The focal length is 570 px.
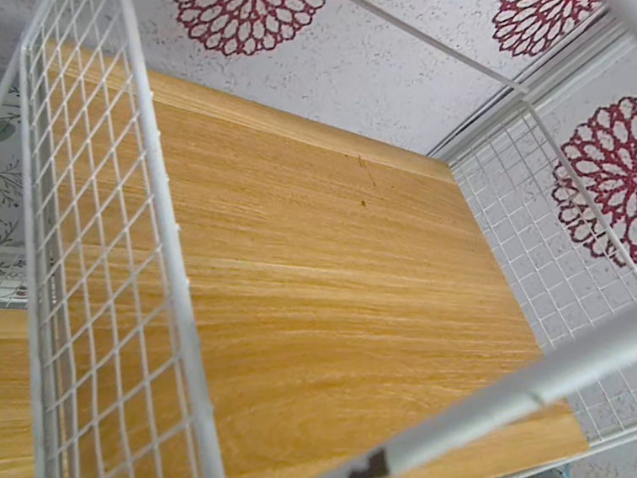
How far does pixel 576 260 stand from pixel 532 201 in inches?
3.94

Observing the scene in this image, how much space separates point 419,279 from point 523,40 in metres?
0.58

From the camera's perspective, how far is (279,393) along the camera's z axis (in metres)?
0.21

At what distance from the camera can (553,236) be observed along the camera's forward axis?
85.7cm

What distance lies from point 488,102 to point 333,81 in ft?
0.90

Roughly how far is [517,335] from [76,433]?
10.75 inches

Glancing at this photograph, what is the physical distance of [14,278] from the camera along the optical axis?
1.336 ft

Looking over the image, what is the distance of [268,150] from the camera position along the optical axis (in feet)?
0.93

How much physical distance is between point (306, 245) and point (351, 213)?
47 millimetres

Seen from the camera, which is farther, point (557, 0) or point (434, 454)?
point (557, 0)

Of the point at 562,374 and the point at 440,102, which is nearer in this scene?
the point at 562,374

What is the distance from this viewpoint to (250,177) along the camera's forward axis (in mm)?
262

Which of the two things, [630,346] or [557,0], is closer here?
[630,346]

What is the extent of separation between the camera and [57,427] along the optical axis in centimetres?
15.6

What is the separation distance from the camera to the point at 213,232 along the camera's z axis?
22.8cm

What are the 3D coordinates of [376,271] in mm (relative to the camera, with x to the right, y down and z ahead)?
(27, 15, 290)

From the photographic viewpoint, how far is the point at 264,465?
191 millimetres

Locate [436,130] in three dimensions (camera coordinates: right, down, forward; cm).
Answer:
(17.8, -15.9, 88.7)

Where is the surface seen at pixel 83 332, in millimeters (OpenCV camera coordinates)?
(-68, 25, 158)

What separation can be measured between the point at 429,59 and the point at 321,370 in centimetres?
59.5

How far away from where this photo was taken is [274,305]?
0.761ft

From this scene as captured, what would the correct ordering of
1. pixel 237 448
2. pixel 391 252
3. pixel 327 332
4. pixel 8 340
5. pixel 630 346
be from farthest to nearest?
pixel 8 340 > pixel 391 252 > pixel 327 332 > pixel 237 448 > pixel 630 346

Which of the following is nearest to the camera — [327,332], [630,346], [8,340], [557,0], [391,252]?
[630,346]
